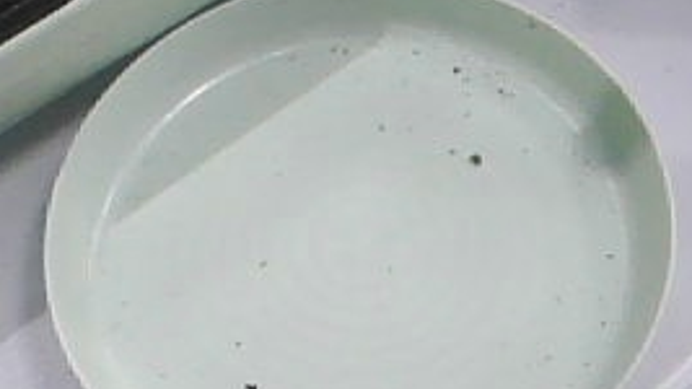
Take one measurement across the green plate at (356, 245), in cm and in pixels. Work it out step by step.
Real size ≈ 18.3 cm
Opposite edges: (47, 247), (672, 247)
Size in the image = 672 - 47 = 625 px
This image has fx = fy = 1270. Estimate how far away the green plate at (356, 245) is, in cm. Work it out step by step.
Distance from the camera = focal length × real size / size in the image = 1270 × 18.3 / 625 = 37.2 cm
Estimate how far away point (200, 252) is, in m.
0.388
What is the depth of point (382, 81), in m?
0.418
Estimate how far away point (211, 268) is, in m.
0.386
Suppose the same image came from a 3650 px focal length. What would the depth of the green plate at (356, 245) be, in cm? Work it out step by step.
Distance from the camera = focal length × real size / size in the image = 3650 × 18.3 / 625 = 106.9 cm
